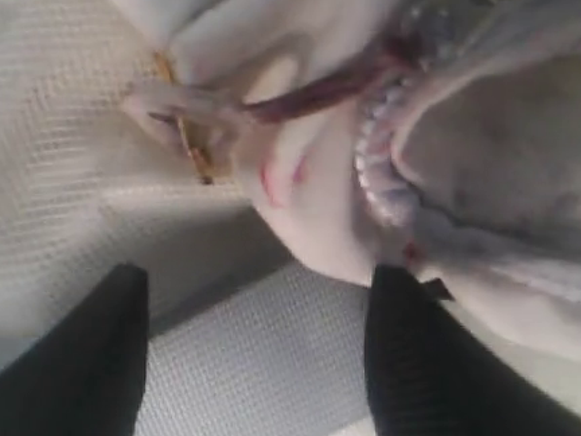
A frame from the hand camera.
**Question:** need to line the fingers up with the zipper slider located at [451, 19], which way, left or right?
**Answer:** Hmm, right.

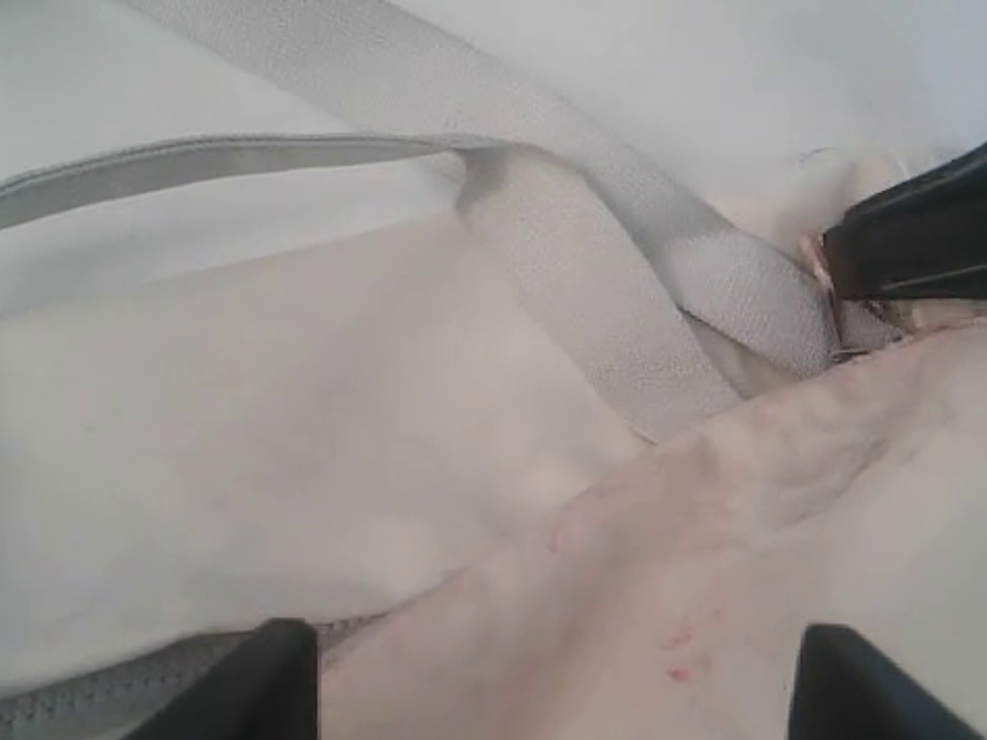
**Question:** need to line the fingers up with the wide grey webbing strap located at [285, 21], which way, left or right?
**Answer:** Hmm, left.

